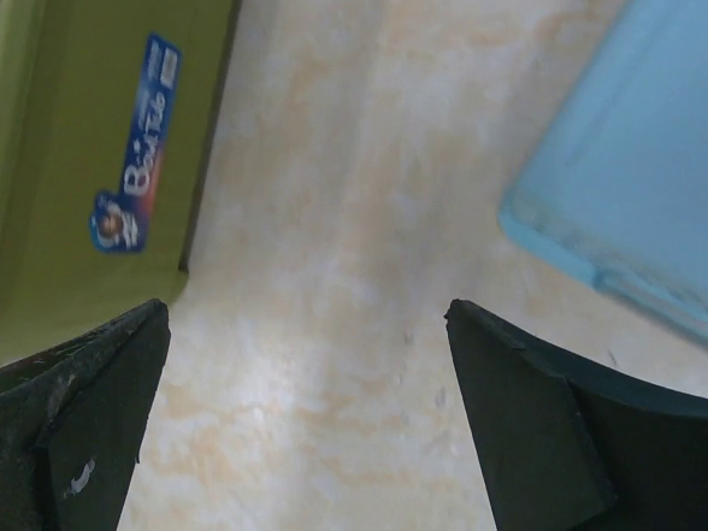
left or right from the gripper to the large container @ (607, 202)	right
jaw tips to the large container @ (607, 202) forward along the approach axis	9.1 cm
